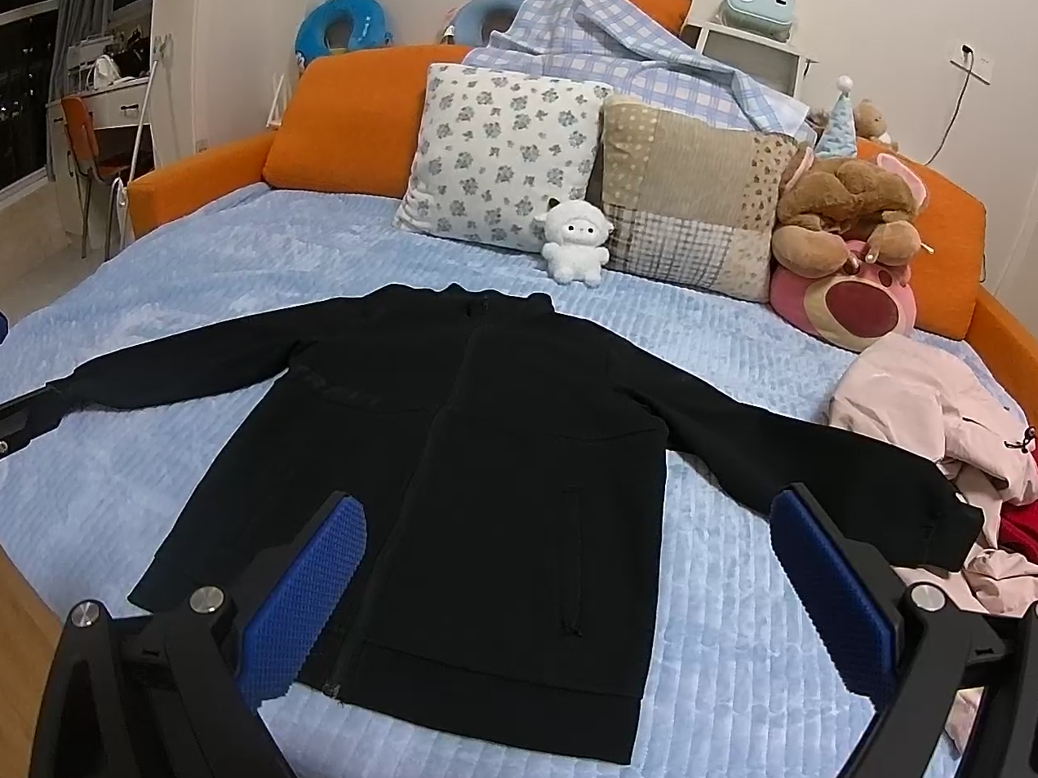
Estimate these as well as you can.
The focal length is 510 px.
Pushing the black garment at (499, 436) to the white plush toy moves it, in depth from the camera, farther
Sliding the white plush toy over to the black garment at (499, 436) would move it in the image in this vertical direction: down.
